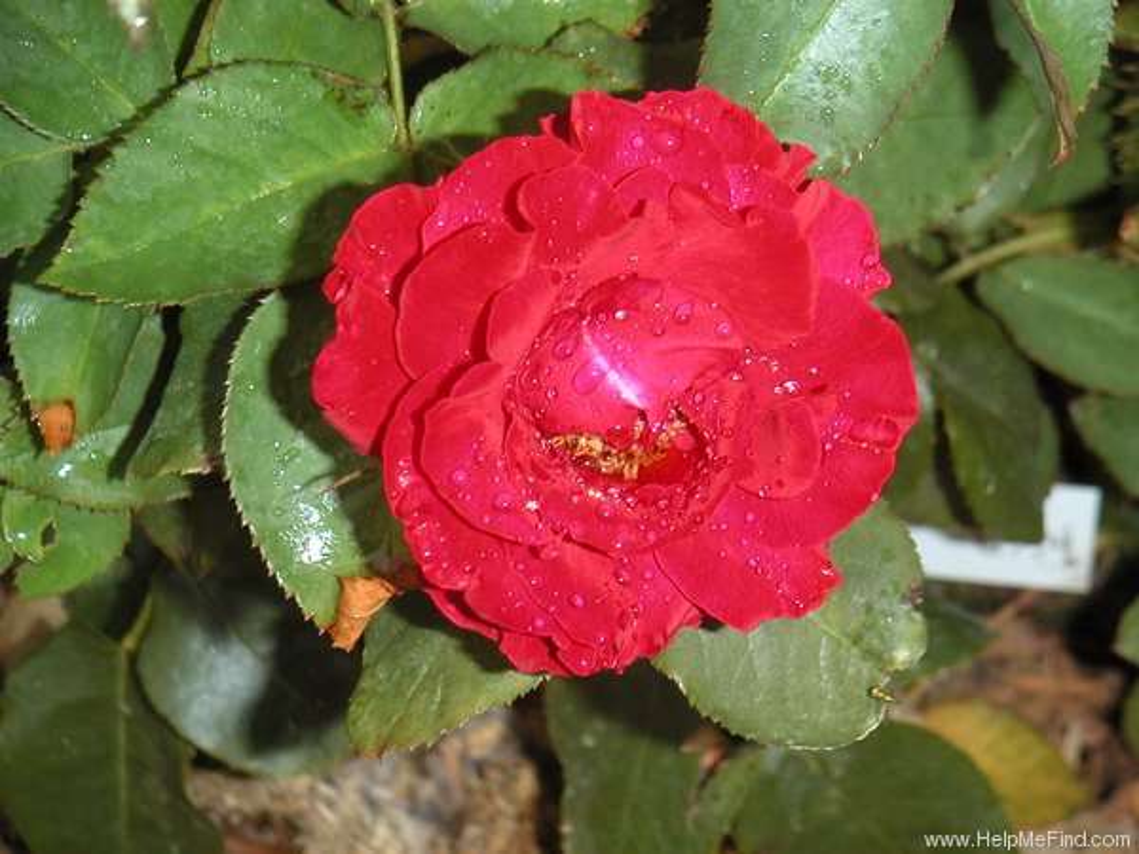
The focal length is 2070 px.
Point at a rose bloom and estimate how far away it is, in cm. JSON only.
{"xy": [621, 374], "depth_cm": 27.7}
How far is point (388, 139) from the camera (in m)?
0.316
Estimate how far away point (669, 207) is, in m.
0.271
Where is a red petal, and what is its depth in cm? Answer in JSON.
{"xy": [843, 412], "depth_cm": 29.3}
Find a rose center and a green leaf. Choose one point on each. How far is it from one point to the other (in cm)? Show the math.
Rose center: pixel (634, 454), depth ≈ 29.1 cm
Green leaf: pixel (228, 188), depth ≈ 30.4 cm
Difference across the image ≈ 7.1 cm
Depth difference = 30.4 - 29.1 = 1.3 cm
Distance = sqrt(difference across the image^2 + depth difference^2) = sqrt(7.1^2 + 1.3^2) = 7.2 cm
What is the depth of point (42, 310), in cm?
32.9
